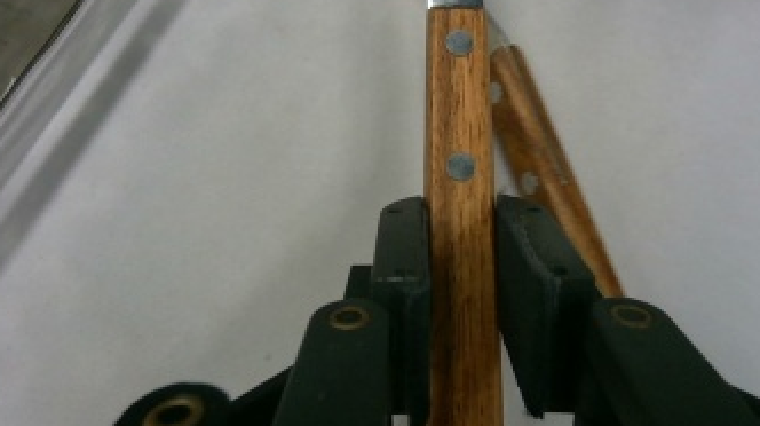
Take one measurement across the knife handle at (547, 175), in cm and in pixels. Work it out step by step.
Actual size ≈ 1.3 cm
Opposite edges: (521, 187), (569, 166)
Apparent size = √((569 − 521)² + (187 − 166)²) = 52 px
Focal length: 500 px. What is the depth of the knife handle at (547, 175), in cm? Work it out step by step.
Depth = focal length × actual size / apparent size = 500 × 1.3 / 52 = 12.5 cm
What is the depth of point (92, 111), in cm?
13.8
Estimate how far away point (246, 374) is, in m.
0.122
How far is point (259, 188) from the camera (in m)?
0.134
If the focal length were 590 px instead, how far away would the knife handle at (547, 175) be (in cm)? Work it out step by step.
Depth = focal length × actual size / apparent size = 590 × 1.3 / 52 = 14.8 cm
